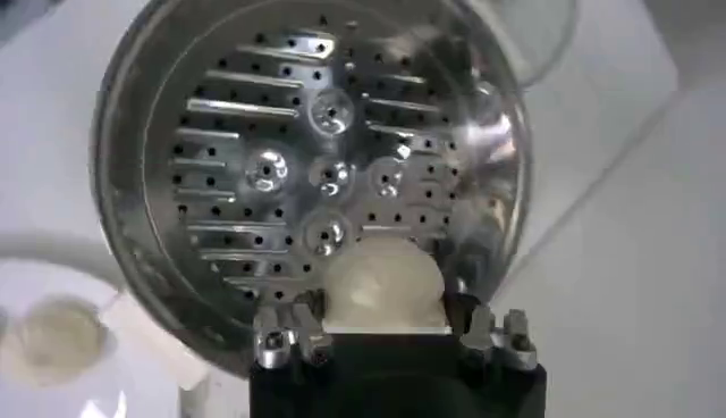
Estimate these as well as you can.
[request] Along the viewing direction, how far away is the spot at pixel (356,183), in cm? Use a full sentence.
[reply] The camera sees the spot at pixel (356,183) at a depth of 31.9 cm.
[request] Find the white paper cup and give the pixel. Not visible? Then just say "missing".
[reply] missing
